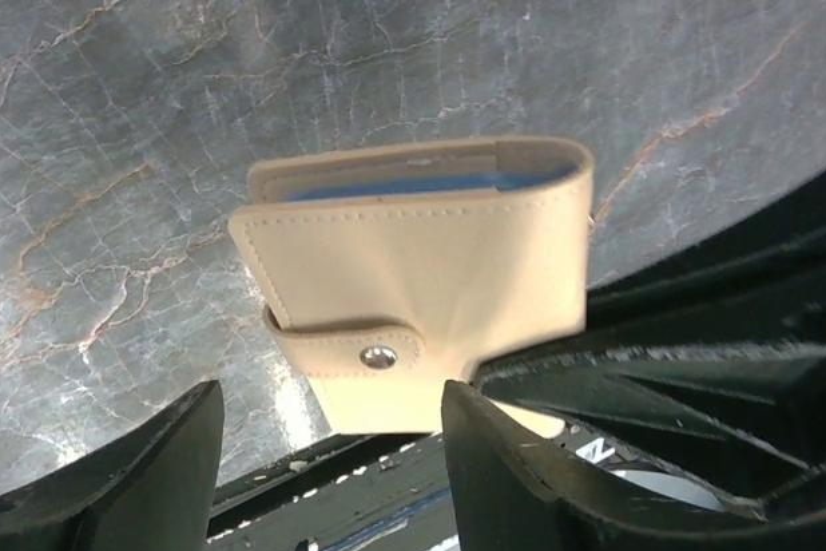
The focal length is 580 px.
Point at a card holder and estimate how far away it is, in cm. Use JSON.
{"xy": [410, 244], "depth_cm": 12.6}
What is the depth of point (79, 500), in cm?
7.6
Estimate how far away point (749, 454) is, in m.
0.15
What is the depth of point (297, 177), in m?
0.13
